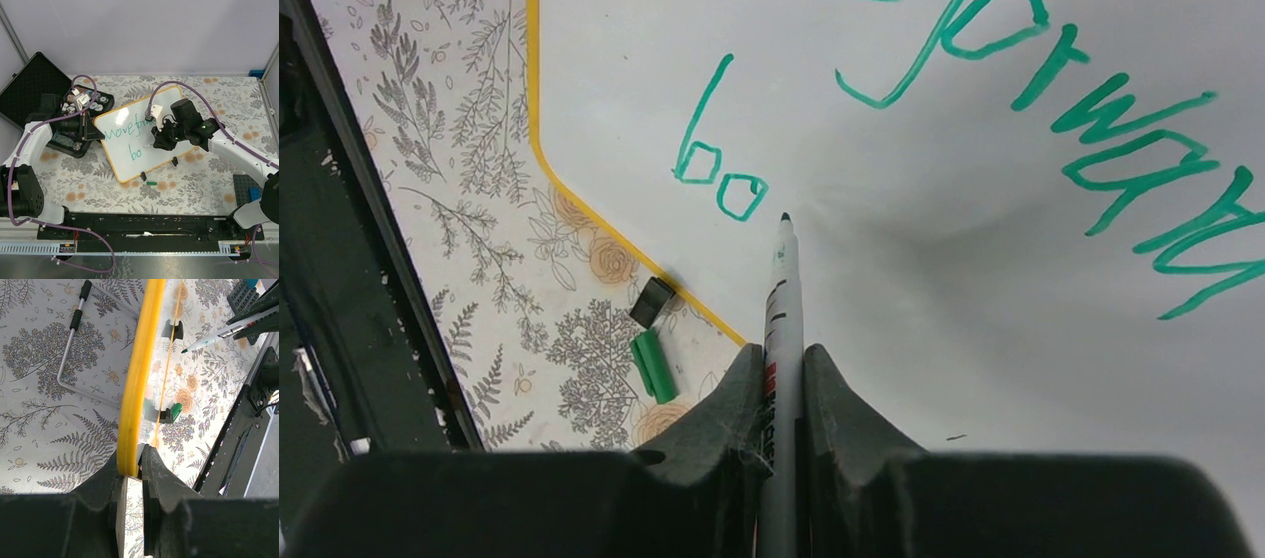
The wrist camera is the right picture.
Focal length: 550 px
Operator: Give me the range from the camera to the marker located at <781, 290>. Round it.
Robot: The estimated depth of the marker located at <781, 290> from the camera is 0.15 meters.
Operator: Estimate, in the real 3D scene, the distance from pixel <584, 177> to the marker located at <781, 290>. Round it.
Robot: A straight line from pixel <584, 177> to the marker located at <781, 290> would be 0.16 meters long.
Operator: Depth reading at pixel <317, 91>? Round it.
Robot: The photo places pixel <317, 91> at a depth of 0.34 meters.
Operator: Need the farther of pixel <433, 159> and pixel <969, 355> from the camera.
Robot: Between pixel <433, 159> and pixel <969, 355>, the more distant from the lens is pixel <433, 159>.
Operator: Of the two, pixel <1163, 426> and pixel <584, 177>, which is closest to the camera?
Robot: Comparing how far pixel <1163, 426> and pixel <584, 177> are from the camera, the nearer is pixel <1163, 426>.
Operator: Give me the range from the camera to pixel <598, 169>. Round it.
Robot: Pixel <598, 169> appears at a camera distance of 0.26 meters.
